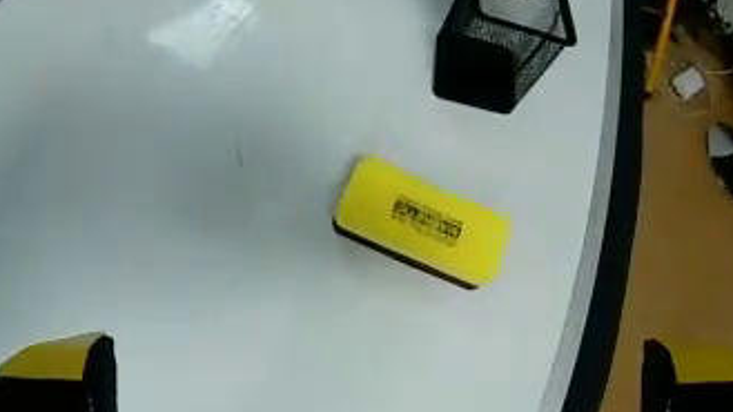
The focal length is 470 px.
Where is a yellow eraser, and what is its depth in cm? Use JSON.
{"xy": [391, 210], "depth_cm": 29.1}
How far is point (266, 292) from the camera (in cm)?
27.1
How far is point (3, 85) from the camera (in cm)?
29.0
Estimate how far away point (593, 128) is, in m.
0.398
